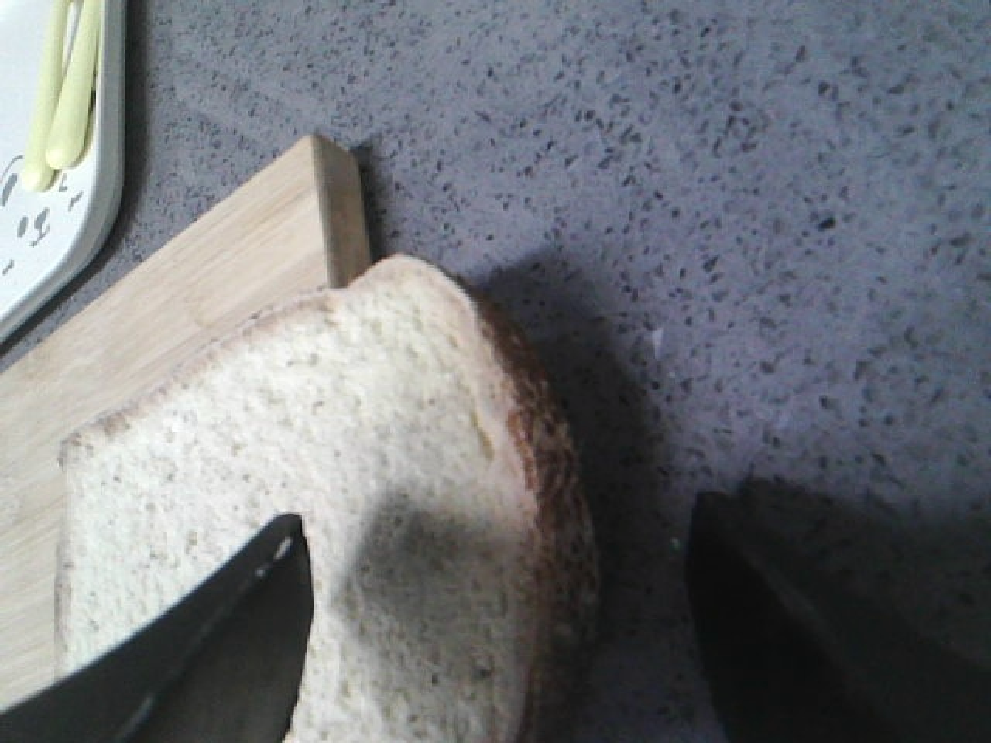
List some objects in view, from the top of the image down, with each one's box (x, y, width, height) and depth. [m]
- white plastic tray: [0, 0, 125, 342]; 0.327 m
- pale green utensil: [20, 0, 50, 192]; 0.337 m
- pale green utensil: [46, 0, 56, 170]; 0.334 m
- wooden cutting board: [0, 136, 370, 571]; 0.196 m
- bread slice: [57, 257, 541, 486]; 0.130 m

